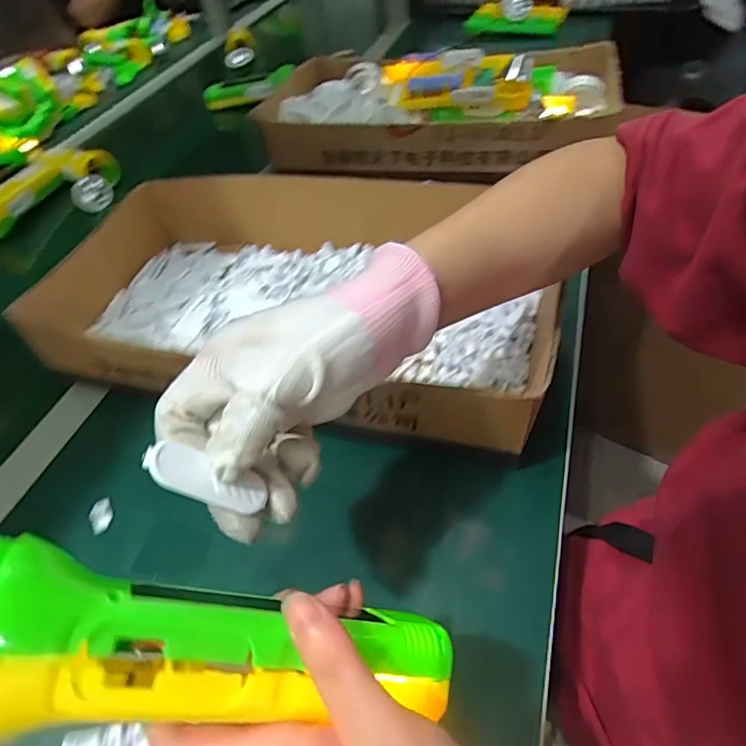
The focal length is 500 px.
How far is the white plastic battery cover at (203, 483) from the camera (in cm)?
19.3
